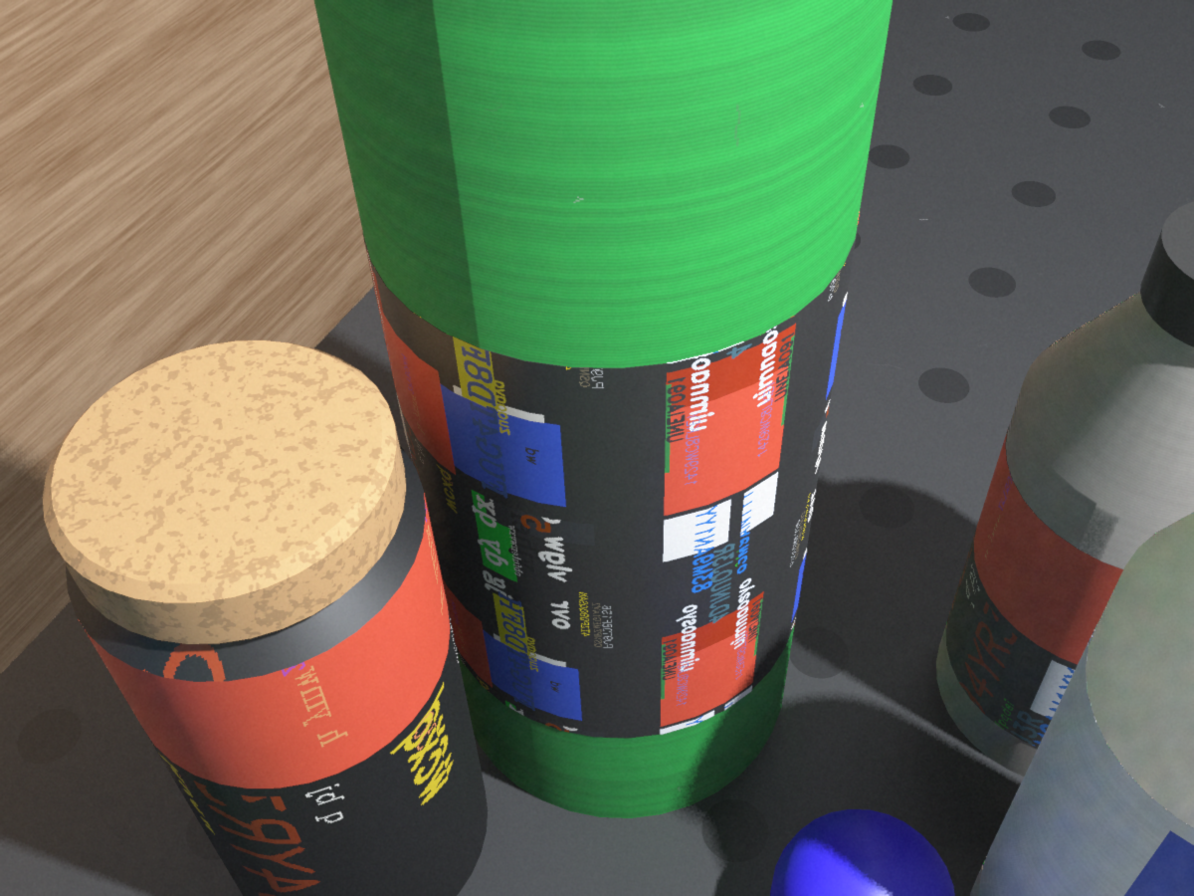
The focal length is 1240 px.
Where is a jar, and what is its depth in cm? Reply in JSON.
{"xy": [277, 616], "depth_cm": 19.1}
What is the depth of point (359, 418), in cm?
20.6
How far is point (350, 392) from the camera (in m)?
0.210
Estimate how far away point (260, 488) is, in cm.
19.6
